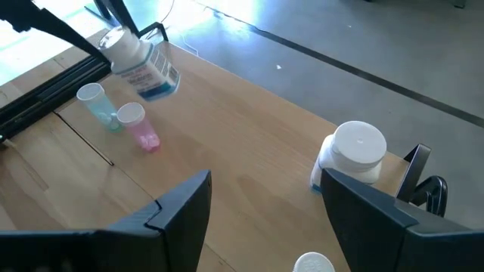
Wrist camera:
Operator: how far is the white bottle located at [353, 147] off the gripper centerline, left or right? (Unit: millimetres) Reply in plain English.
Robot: The lateral shift required before the jaws line up with the white bottle located at [353, 147] is 69mm to the right.
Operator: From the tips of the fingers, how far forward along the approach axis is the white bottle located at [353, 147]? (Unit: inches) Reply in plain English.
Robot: For the fingertips to be even with the white bottle located at [353, 147], the arm must advance 2.8in.
